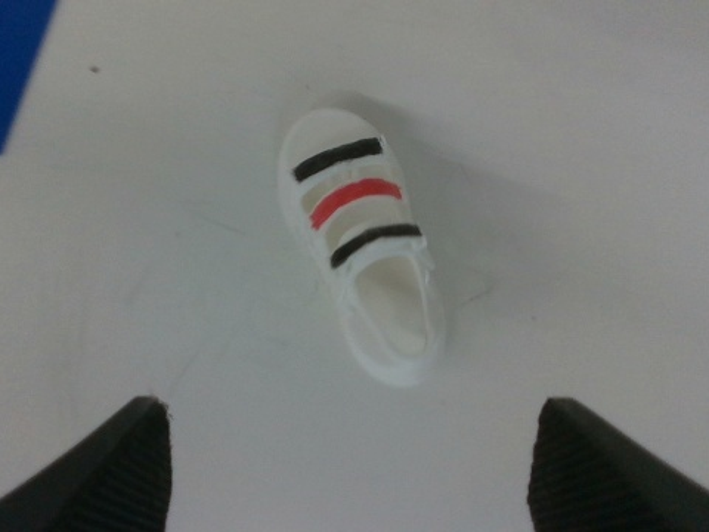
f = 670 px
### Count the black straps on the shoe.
Two black straps.

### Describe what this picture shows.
A white shoe with black and red straps lies on a pale surface, with two dark gripper fingers at the lower corners and a bit of blue at the upper left.

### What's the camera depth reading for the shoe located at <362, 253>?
272 mm

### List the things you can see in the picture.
A small white shoe with black and red straps, two dark gripper fingers, and a blue patch in the corner, all against a pale surface.

